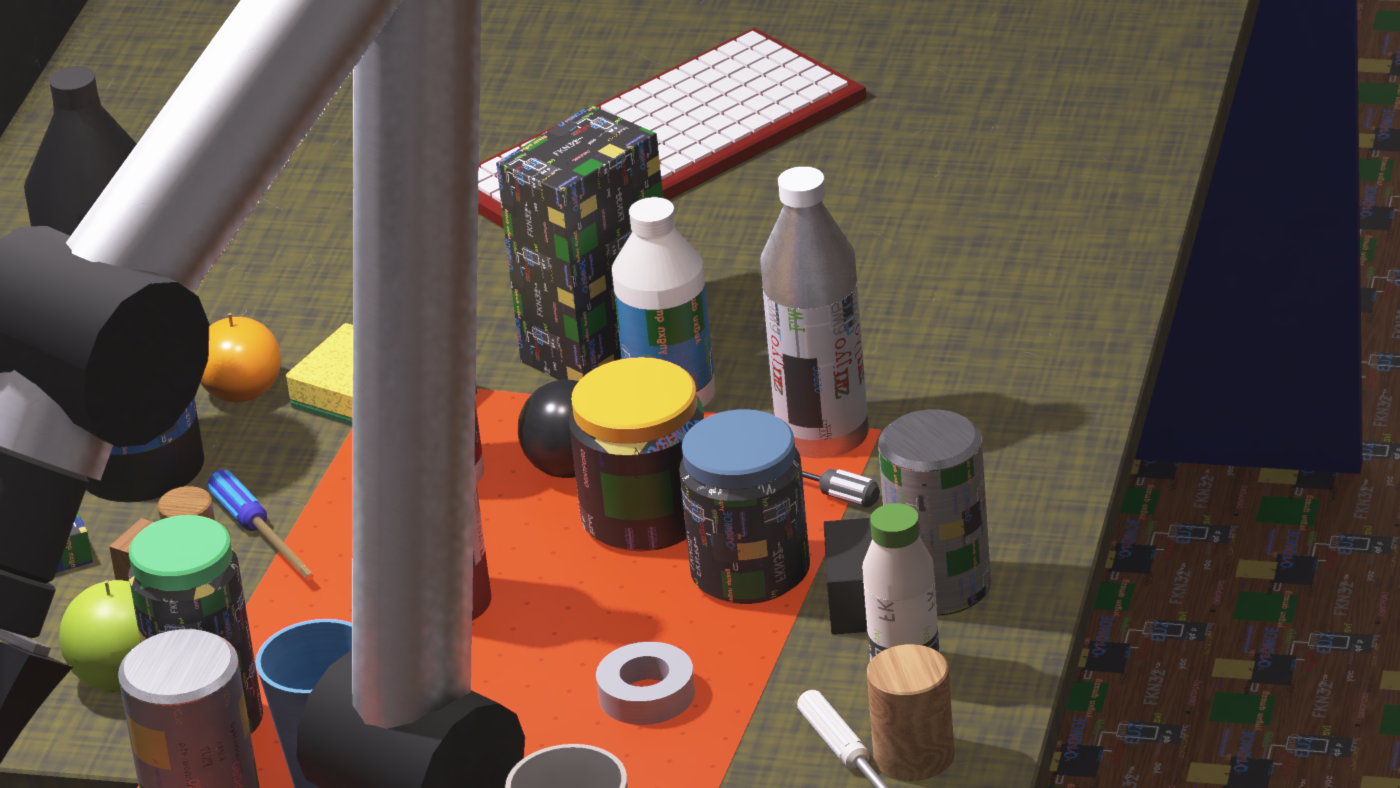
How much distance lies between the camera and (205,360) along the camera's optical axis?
9.004ft

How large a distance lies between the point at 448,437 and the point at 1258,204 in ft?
6.011

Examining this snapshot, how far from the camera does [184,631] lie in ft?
10.330

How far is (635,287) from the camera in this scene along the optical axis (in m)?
3.437

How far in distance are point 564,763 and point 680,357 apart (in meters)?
0.507

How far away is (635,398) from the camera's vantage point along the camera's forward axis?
333.2cm

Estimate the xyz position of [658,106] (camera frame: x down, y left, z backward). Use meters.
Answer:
(-0.215, 0.031, -3.803)

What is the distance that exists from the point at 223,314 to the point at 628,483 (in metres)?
0.451

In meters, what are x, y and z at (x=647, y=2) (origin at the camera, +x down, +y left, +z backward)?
(-0.306, 0.041, -3.967)

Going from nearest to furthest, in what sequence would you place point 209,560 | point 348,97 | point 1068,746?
point 209,560
point 348,97
point 1068,746

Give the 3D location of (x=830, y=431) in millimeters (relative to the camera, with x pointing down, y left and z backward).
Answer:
(25, -88, -3425)

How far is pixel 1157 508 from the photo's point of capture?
4.759 metres

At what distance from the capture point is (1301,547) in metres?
4.690

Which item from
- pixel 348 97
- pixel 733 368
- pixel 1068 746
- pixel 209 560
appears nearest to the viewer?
pixel 209 560

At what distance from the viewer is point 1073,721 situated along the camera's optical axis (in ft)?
14.783

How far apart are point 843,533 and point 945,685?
0.203m

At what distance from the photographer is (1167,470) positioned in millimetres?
4808

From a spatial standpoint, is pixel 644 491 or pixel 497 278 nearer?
pixel 644 491

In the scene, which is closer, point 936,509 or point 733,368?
point 936,509

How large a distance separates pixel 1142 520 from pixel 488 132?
1.129m

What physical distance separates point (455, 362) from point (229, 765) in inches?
14.32

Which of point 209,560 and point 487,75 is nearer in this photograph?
point 209,560

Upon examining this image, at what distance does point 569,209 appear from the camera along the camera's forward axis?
344.5 centimetres
